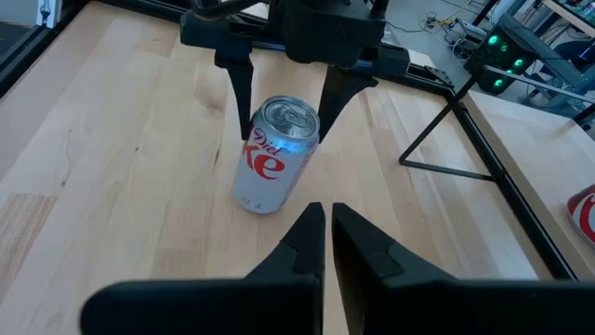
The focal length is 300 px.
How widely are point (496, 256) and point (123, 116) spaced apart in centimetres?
52.4

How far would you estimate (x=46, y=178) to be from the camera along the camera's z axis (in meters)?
0.287

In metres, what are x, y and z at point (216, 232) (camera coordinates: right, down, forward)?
(-0.082, 0.065, 0.308)

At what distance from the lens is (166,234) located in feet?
0.950

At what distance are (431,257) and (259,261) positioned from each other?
0.724 ft

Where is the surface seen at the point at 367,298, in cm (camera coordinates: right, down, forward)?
(1.6, 2.9, 6.8)

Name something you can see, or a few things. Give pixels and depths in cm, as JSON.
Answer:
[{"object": "can", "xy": [274, 153], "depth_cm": 26.1}]

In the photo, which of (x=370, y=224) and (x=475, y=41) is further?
(x=475, y=41)

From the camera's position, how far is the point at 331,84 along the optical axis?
272mm

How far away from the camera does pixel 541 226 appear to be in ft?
1.514

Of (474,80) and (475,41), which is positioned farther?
(475,41)

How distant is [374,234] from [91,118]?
1.243 ft

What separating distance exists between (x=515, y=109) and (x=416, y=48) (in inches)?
123.64

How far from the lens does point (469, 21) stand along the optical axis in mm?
3555

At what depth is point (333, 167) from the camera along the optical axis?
42.3 cm

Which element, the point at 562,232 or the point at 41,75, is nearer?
the point at 562,232

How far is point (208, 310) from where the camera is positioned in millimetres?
36

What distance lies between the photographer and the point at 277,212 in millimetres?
347
